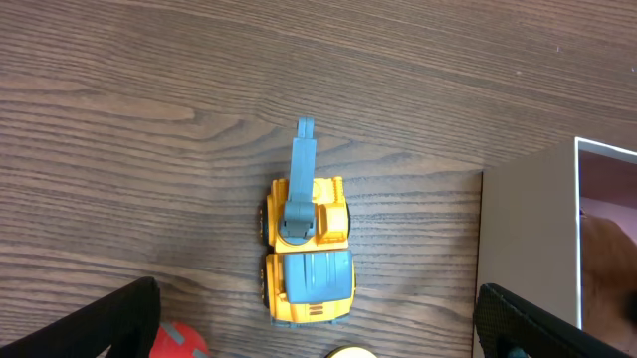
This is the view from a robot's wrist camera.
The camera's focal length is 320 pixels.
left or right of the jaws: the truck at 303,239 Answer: left
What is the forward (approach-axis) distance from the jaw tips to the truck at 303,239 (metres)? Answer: 0.090 m
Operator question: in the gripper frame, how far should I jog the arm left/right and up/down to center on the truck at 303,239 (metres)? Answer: 0.010 m to the left / 0.047 m down
